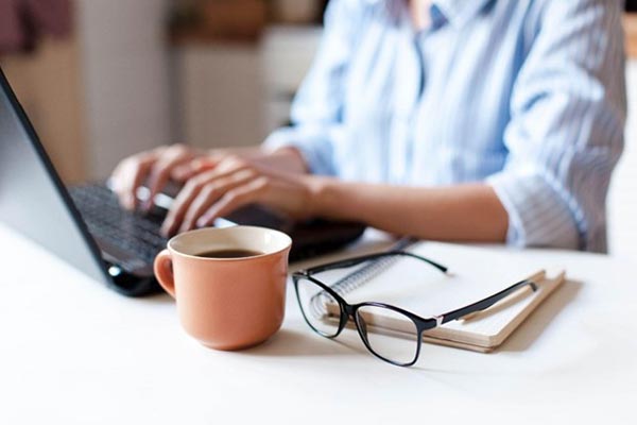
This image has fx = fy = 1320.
> Camera-wise, the laptop keyboard or the spiral notebook, which is closer?
A) the spiral notebook
B) the laptop keyboard
A
> how much further is pixel 566,163 than the orange ceramic mug at pixel 227,284 from the cam
A) 28.1 in
B) 13.0 in
B
> How far back from the lens is the black eyeglasses frame?
A) 57.0 in
B) 25.0 in
C) 37.7 in
D) 86.1 in
C
> how far away is the eyeglasses from the camera in this shot
A) 23.5 in
B) 39.6 in
B
> For this image, determine the depth of pixel 596,118.
A) 31.5 in
B) 50.8 in
B
> At what distance from the camera does pixel 513,199 appear?
A) 50.2 in
B) 98.8 in
A
> I want to know how far pixel 617,323 is from the camera.
A) 76.2 in
B) 40.8 in
B
